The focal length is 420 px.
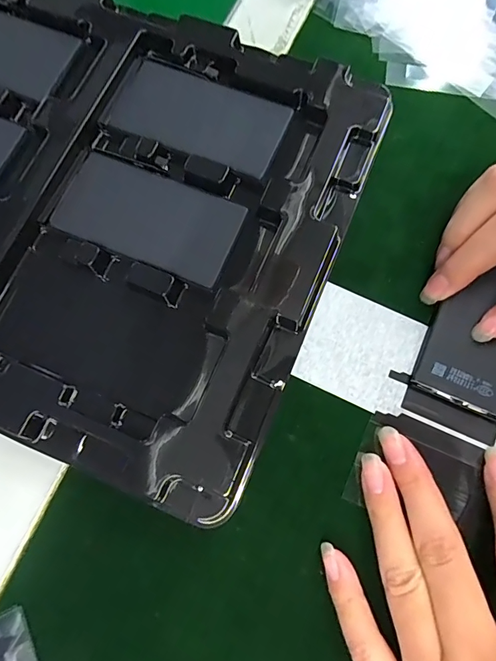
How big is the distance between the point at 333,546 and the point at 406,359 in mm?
90

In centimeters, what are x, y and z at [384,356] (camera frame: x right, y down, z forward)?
(6.6, 1.3, 20.3)

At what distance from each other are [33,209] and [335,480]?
0.187 meters

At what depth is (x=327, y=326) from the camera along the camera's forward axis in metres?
0.206

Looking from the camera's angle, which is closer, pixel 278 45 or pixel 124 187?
pixel 124 187

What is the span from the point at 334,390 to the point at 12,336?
14.5 centimetres

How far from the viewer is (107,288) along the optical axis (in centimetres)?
19.2

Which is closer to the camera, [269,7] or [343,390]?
[343,390]

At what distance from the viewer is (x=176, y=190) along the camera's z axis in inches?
7.81

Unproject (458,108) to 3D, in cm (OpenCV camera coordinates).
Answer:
(12.1, -12.7, 24.1)

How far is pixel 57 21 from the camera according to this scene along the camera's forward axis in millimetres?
220

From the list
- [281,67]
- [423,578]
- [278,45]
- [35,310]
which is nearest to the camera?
[423,578]

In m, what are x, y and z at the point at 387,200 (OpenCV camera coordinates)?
(0.074, -0.069, 0.224)

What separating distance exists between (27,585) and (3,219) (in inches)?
6.38

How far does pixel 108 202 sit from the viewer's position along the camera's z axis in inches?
7.74

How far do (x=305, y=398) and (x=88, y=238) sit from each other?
125 mm

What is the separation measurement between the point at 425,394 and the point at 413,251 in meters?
0.074

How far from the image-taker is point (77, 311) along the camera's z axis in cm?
19.0

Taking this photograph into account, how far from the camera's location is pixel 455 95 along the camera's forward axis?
0.791 feet

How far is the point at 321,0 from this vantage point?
0.253m

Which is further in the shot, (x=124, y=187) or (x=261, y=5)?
(x=261, y=5)

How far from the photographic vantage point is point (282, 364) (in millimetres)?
185

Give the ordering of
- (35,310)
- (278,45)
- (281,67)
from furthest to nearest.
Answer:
(278,45)
(281,67)
(35,310)
